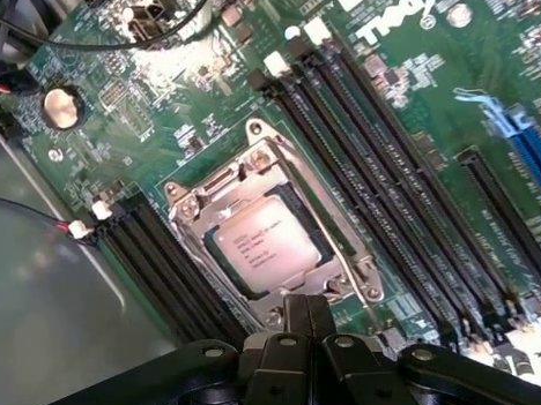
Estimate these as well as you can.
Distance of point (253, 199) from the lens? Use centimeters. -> The camera is 21.2 centimeters from point (253, 199).
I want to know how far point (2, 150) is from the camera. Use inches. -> It's roughly 9.6 inches from the lens.
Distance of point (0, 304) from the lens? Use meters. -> Looks like 0.203 meters.
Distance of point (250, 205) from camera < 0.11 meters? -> No
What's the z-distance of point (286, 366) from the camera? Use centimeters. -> 9.8 centimeters or so.
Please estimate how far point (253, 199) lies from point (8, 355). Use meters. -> They're about 0.125 meters apart.
